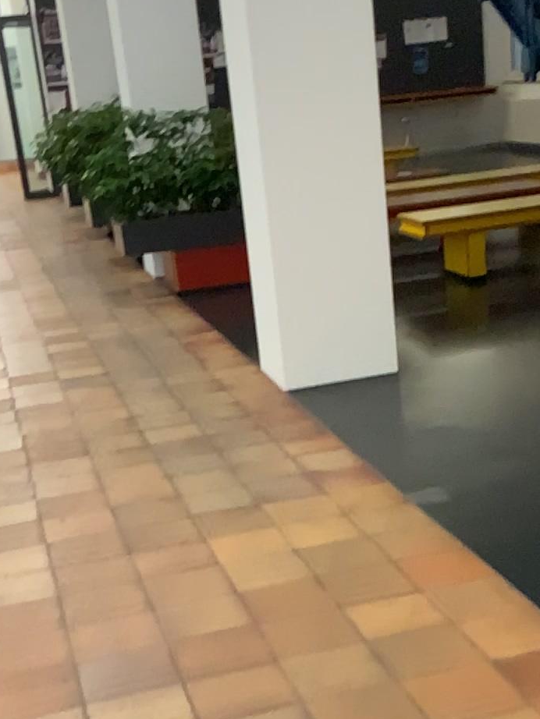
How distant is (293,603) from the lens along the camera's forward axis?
354 cm

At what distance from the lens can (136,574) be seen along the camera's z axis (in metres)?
3.90

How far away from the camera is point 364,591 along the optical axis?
3564 millimetres

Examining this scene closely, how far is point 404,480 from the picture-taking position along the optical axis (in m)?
4.49

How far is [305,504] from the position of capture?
4361mm

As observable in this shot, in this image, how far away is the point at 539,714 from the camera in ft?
9.09
